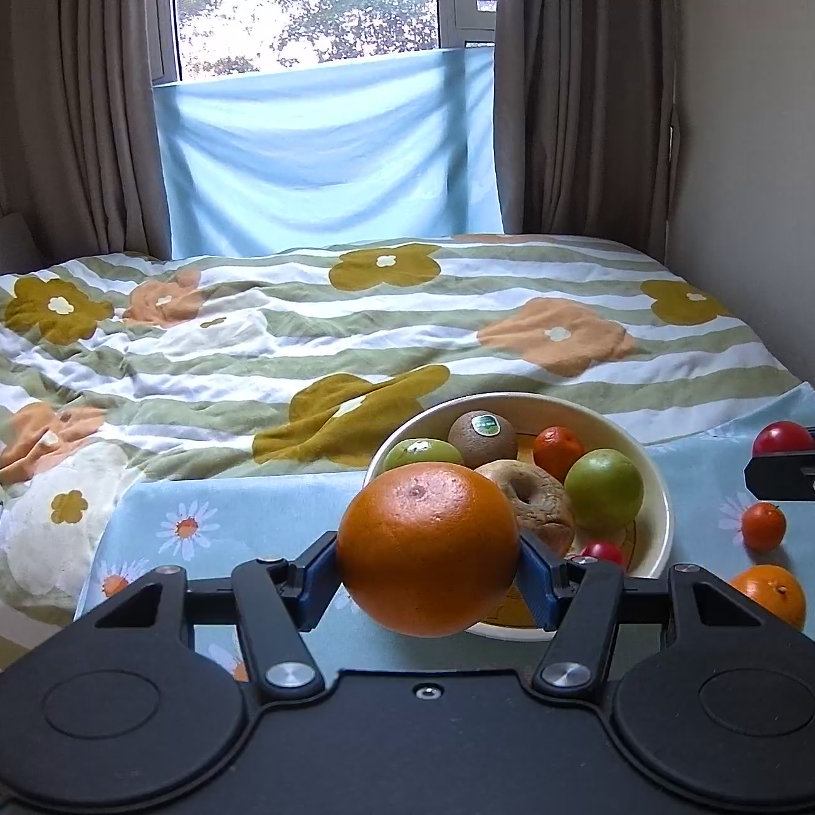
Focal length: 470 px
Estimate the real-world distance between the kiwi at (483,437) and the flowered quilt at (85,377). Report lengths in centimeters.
92.6
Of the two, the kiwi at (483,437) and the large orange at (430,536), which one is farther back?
kiwi
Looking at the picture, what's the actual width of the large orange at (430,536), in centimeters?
5.0
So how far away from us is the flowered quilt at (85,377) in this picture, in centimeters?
80.5
